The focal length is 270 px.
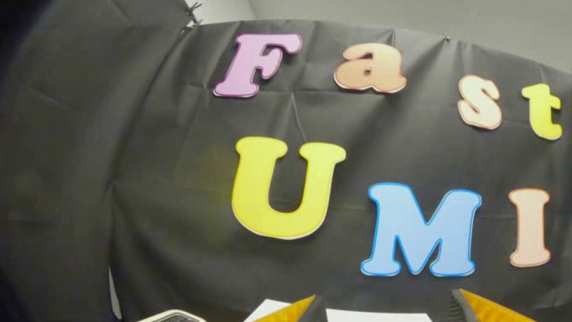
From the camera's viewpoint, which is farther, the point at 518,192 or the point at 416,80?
the point at 416,80

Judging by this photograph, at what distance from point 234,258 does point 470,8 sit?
2675 millimetres

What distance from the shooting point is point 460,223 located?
2.104ft

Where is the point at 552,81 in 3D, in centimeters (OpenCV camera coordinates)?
(112.7, -45.7, 70.2)

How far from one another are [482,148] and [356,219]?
501mm

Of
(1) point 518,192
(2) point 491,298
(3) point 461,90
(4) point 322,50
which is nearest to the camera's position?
(2) point 491,298

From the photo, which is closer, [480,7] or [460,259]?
[460,259]

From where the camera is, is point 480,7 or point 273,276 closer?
point 273,276

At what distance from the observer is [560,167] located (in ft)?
1.918

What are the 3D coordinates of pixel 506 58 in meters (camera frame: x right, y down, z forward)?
(0.903, -0.556, 0.801)

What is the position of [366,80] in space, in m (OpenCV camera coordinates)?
(0.264, -0.325, 0.879)

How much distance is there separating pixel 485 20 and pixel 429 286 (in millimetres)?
2533

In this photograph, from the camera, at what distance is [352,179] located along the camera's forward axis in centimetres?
77.1

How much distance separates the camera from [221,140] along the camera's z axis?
2.940 feet

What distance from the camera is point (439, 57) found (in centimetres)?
86.1

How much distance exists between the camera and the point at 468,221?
63.6 centimetres

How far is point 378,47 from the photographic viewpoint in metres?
0.928

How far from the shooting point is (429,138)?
29.74 inches

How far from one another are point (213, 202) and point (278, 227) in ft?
0.752

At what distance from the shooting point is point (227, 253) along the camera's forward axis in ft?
2.478

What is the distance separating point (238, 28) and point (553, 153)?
147.3cm

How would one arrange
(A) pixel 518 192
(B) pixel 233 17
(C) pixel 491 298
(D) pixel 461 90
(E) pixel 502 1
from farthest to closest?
1. (B) pixel 233 17
2. (E) pixel 502 1
3. (D) pixel 461 90
4. (A) pixel 518 192
5. (C) pixel 491 298

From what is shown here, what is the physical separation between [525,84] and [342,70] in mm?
780
